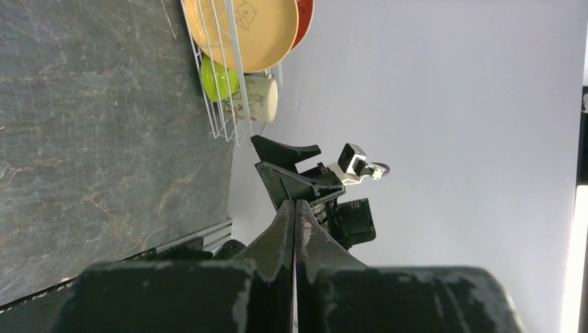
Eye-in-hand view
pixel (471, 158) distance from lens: 0.818 m
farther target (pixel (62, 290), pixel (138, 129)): pixel (138, 129)
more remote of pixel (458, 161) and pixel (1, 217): pixel (458, 161)
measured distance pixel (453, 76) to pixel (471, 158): 0.233 m
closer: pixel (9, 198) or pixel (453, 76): pixel (9, 198)
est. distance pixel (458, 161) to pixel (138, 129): 0.781 m
